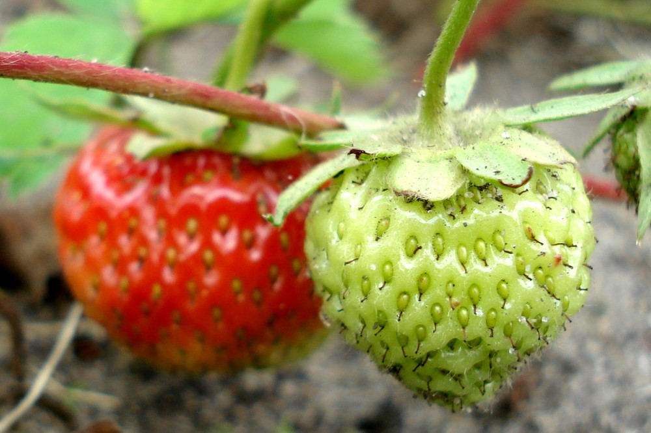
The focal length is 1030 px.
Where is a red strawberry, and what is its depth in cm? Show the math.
Pixel: (187, 255)
Endpoints: (66, 179), (320, 339)
Apparent size = √((320 - 66)² + (339 - 179)²) = 300 px
Physical size ≈ 3.2 cm
Depth = focal length × physical size / apparent size = 1030 × 3.2 / 300 = 11.0 cm
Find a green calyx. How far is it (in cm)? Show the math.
Pixel: (434, 155)
Endpoints: (283, 194), (559, 145)
Apparent size = √((559 - 283)² + (194 - 145)²) = 280 px
Physical size ≈ 2.4 cm
Depth = focal length × physical size / apparent size = 1030 × 2.4 / 280 = 8.8 cm
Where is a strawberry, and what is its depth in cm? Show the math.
Pixel: (448, 247)
Endpoints: (341, 133), (543, 344)
Apparent size = √((543 - 341)² + (344 - 133)²) = 292 px
Physical size ≈ 2.4 cm
Depth = focal length × physical size / apparent size = 1030 × 2.4 / 292 = 8.5 cm
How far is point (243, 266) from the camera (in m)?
0.107
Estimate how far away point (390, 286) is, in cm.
8.4
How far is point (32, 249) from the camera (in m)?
0.146
